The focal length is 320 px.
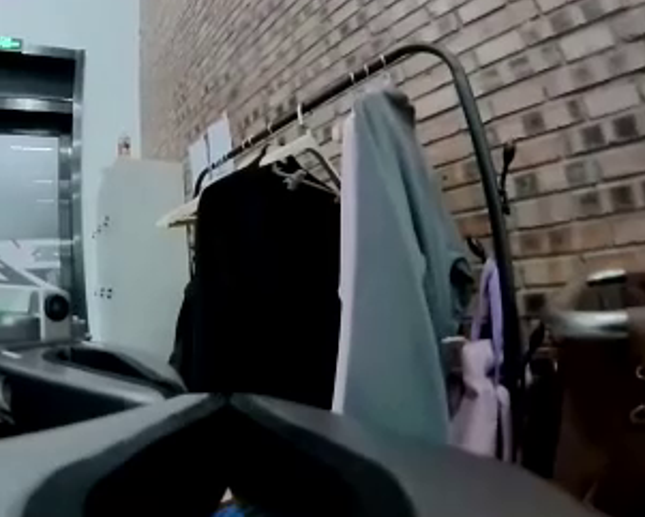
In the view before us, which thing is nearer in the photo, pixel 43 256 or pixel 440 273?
pixel 440 273

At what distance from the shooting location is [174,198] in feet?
5.602

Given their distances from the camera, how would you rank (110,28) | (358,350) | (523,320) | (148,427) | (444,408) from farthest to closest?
1. (110,28)
2. (523,320)
3. (358,350)
4. (444,408)
5. (148,427)

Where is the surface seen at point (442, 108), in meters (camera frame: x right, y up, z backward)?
(0.305, 0.355, -0.758)

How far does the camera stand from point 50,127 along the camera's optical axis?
1885mm

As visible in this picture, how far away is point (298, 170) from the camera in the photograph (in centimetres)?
69.8

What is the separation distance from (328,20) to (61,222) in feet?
7.692

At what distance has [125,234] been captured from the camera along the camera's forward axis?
5.067 feet

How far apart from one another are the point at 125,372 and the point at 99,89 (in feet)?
9.812

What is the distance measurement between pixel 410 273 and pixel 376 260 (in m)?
0.042

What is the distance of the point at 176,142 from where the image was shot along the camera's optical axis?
71.43 inches

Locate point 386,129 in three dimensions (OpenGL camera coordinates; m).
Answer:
(0.098, 0.183, -0.460)

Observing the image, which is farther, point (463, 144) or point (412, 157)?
point (463, 144)

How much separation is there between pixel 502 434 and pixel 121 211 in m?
1.812

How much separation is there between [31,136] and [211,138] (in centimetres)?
176.9

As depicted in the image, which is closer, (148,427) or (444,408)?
(148,427)

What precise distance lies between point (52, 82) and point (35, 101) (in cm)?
25.6

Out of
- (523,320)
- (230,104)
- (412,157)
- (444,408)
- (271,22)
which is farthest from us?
(230,104)

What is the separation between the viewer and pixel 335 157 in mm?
983

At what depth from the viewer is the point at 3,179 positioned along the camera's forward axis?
5.358 feet

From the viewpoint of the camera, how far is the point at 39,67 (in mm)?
1762

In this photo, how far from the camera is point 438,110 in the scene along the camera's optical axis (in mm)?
764

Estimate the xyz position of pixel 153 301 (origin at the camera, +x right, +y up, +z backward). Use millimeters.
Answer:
(-920, -252, -1614)
